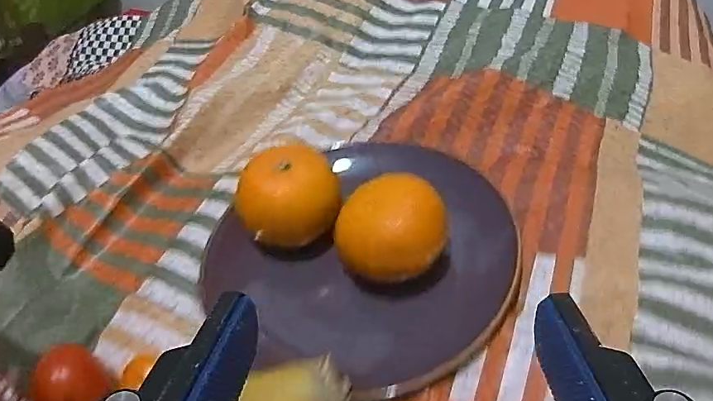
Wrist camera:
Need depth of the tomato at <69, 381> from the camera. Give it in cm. 21.3cm
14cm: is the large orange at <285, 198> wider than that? No
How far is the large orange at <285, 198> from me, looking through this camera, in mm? 297mm
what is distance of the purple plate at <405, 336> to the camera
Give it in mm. 268mm
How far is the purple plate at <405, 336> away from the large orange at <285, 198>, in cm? 10.6cm
